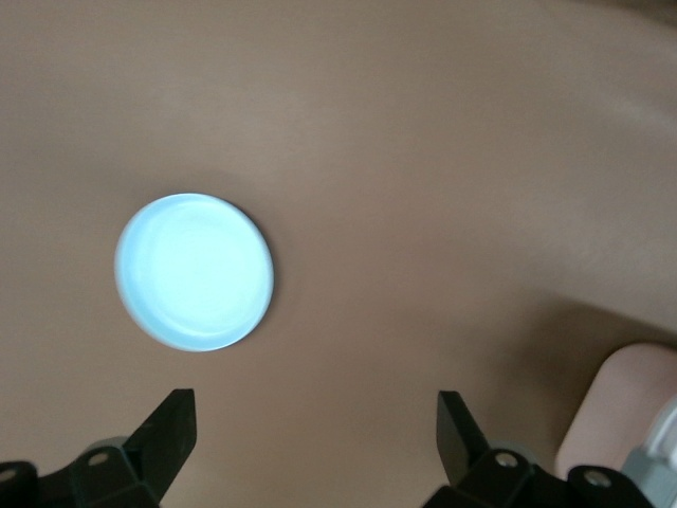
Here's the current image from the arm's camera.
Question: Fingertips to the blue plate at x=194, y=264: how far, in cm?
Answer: around 36.3 centimeters

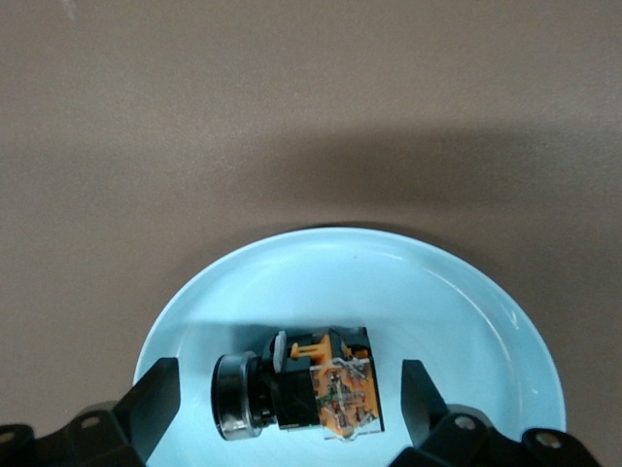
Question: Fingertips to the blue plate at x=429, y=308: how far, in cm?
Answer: around 6.8 centimeters

